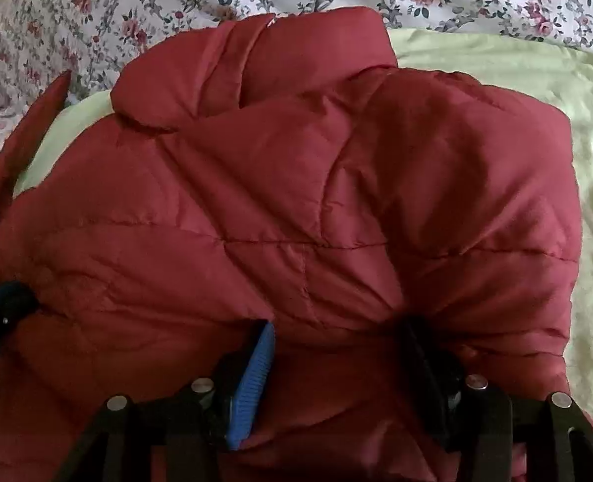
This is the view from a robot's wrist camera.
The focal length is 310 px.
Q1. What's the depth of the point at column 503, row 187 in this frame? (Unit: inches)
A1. I'd say 3.3 in.

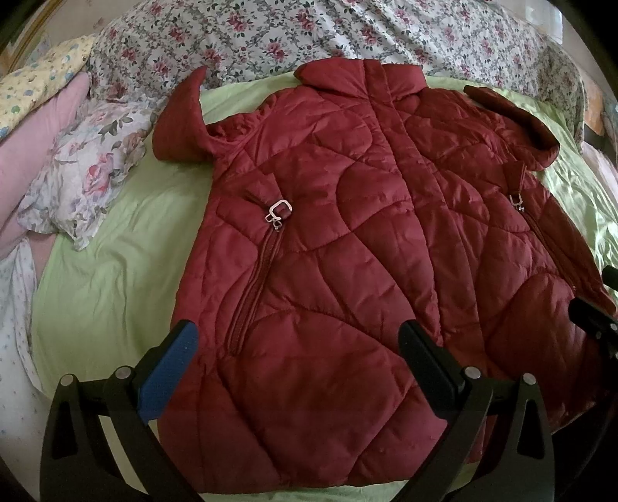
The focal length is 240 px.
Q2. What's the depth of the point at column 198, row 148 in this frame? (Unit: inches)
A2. I'd say 10.7 in.

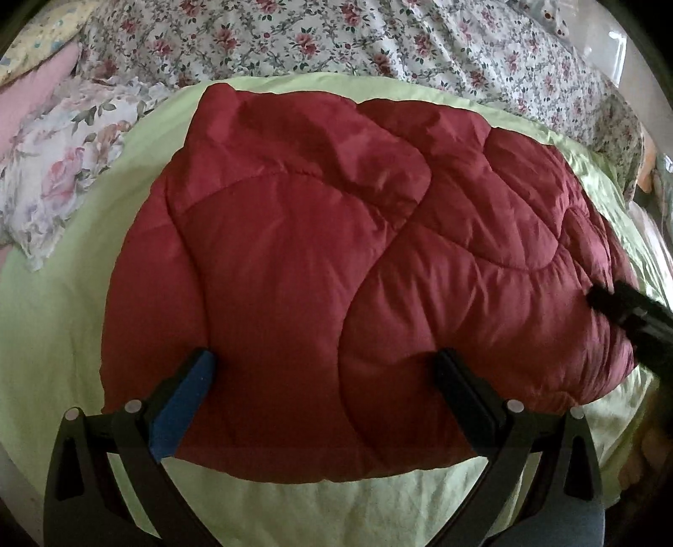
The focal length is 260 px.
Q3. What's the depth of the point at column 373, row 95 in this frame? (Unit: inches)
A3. I'd say 13.8 in.

